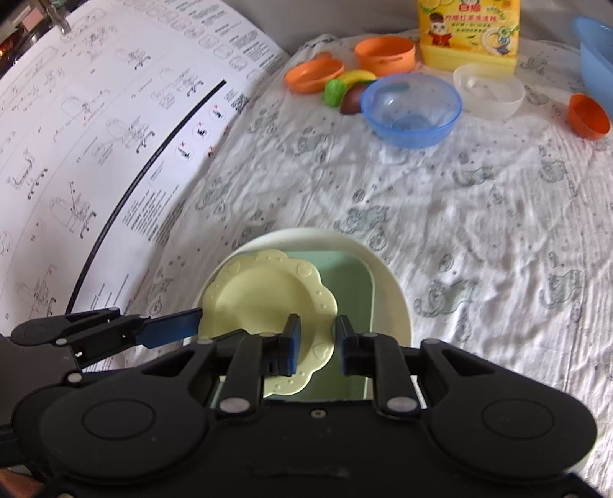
**Question:** In three-dimensional space, how far apart are the spot at pixel <352, 339> and the spot at pixel <244, 143> (centimetres)?
**Answer:** Around 34.6 centimeters

**Question:** In three-dimensional space, how far apart are the spot at pixel <146, 121> and the spot at pixel <431, 61> (centimetres)?
**Answer:** Around 44.7 centimeters

**Question:** In three-dimensional space, how far apart are the spot at pixel <221, 356> and the spot at pixel <408, 336> (centimetres)?
**Answer:** Around 13.2 centimeters

